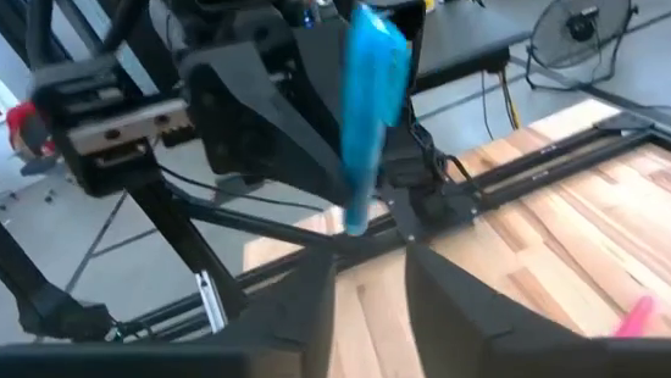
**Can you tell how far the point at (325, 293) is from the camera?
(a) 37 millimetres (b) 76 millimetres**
b

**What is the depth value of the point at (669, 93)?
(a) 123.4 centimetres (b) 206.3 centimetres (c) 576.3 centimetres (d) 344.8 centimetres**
b

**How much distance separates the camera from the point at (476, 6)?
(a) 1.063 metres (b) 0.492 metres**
a

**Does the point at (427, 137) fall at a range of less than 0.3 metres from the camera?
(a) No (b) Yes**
a

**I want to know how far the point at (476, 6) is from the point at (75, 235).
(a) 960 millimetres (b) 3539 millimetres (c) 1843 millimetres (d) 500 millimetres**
b

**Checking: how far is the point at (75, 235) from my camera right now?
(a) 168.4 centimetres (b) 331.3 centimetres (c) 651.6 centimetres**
b

